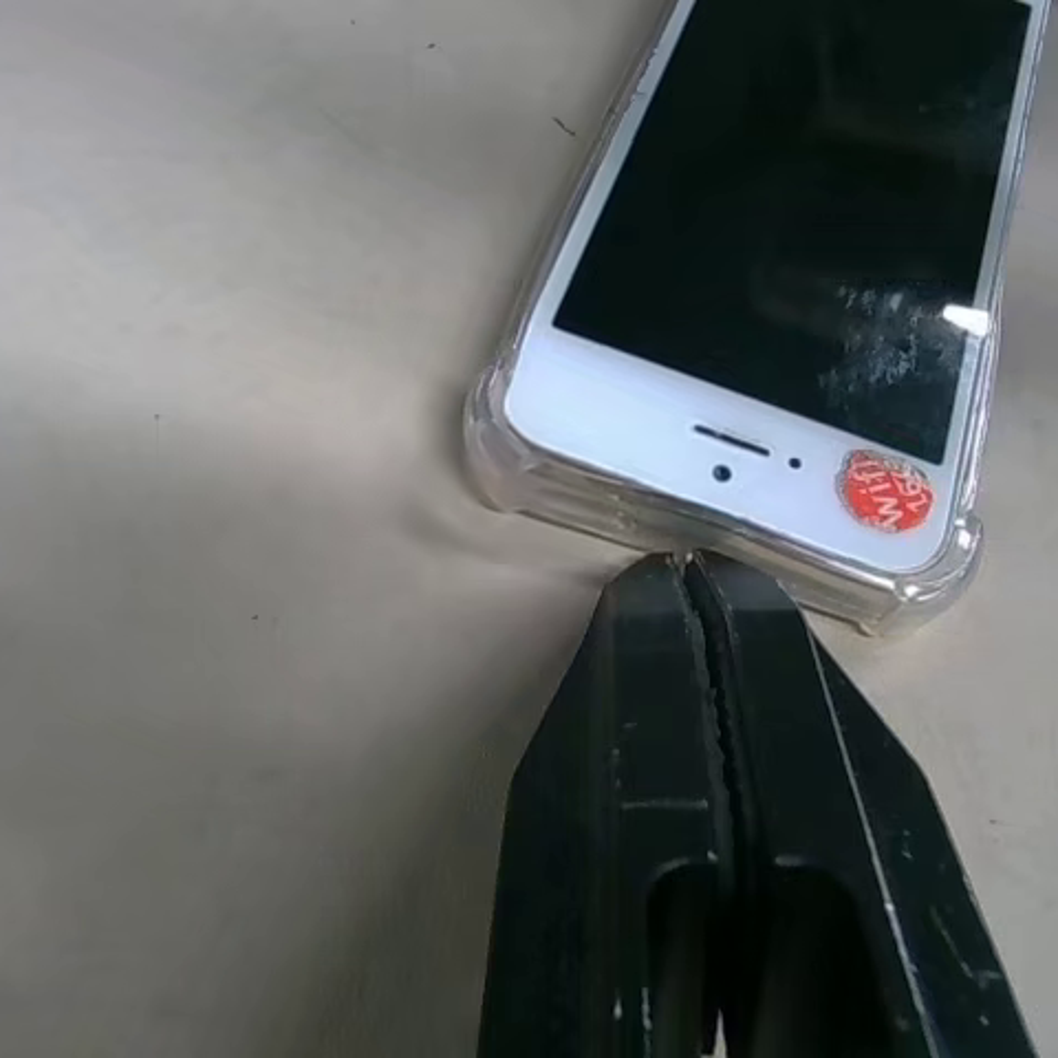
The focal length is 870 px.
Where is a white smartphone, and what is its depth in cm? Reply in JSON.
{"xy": [761, 320], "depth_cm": 10.9}
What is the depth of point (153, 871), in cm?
8.2
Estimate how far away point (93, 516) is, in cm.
9.6
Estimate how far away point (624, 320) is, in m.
0.106
